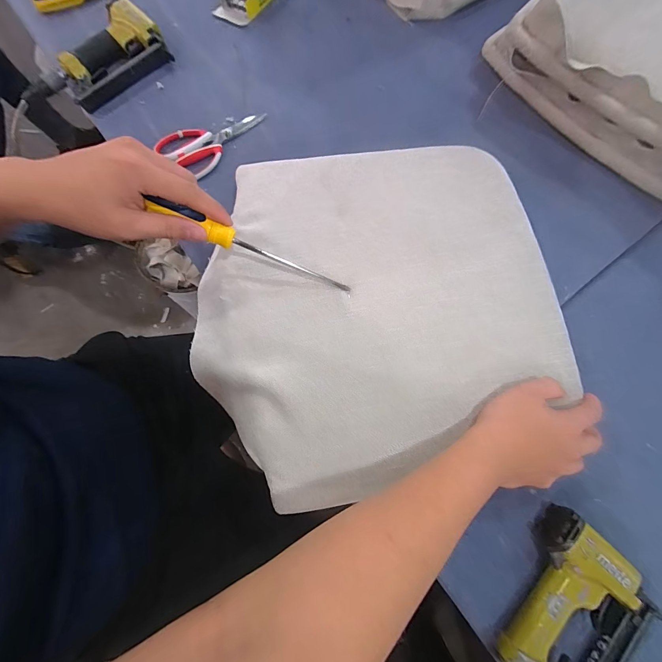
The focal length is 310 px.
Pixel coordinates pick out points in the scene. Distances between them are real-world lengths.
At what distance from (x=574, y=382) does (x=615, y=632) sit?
0.275 m

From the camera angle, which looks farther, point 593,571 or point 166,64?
point 166,64

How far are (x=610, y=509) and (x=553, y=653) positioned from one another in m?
0.179

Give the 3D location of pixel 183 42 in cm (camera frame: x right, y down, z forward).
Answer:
(-28.8, -56.6, 61.2)

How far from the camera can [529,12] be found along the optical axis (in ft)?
1.530

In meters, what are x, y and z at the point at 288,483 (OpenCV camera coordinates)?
(-0.045, 0.164, 0.336)

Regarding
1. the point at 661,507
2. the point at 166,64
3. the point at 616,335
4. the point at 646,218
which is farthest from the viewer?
the point at 166,64

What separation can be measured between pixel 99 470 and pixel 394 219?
1.474 feet

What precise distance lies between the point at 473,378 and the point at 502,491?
0.162 metres

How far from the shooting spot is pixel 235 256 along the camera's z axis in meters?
0.382

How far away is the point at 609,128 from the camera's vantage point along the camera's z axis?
1.624ft

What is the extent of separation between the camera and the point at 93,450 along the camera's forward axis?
1.095 ft

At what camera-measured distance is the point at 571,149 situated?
55.5cm

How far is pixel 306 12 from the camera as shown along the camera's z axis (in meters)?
0.645

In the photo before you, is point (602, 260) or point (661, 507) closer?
point (661, 507)

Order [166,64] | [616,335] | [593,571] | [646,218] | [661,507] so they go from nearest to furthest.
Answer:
[593,571], [661,507], [616,335], [646,218], [166,64]

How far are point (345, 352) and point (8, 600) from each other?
1.063 ft

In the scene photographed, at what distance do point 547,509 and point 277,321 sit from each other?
409mm

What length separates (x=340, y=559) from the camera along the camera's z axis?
210mm

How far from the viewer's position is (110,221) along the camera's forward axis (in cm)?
28.2

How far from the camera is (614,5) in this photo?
1.530ft

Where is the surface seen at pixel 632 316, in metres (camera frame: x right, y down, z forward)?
(0.459, -0.023, 0.475)

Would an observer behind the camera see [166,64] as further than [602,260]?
Yes
